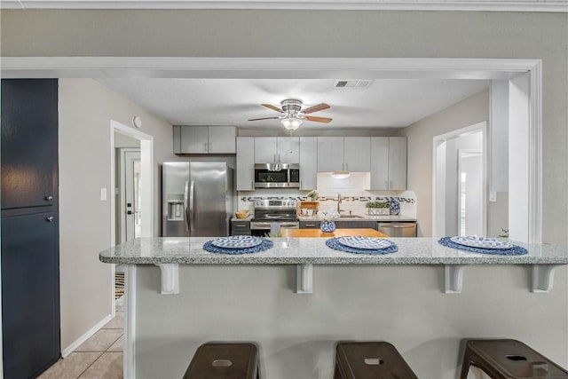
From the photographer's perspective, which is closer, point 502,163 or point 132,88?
point 502,163

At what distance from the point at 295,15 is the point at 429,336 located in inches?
74.7

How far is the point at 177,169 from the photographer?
4051mm

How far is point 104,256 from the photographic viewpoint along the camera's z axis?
1.27 metres

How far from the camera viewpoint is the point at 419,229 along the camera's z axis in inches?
168

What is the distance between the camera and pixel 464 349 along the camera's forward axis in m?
1.50

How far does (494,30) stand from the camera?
1589mm

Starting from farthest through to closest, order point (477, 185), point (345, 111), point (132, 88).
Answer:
point (477, 185), point (345, 111), point (132, 88)

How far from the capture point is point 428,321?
59.5 inches

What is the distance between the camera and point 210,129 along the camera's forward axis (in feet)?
15.3

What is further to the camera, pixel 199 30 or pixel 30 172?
pixel 30 172

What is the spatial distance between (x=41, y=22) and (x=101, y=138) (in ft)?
4.43

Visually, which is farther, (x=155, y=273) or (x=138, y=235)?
(x=138, y=235)

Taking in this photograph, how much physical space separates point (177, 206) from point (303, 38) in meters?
3.19

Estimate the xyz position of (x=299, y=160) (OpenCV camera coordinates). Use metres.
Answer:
(0.26, -0.49, 4.74)

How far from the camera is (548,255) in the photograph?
4.42 feet

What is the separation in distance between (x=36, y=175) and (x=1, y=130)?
36cm

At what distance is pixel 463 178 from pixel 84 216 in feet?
16.7

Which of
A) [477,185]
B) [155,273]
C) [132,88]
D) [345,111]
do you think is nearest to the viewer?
[155,273]

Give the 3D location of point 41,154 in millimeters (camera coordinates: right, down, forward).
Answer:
(-1792, -255, 2088)

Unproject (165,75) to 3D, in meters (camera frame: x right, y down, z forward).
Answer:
(-0.68, -0.66, 1.63)

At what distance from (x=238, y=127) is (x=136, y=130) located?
1.74 m

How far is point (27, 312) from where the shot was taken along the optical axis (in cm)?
197
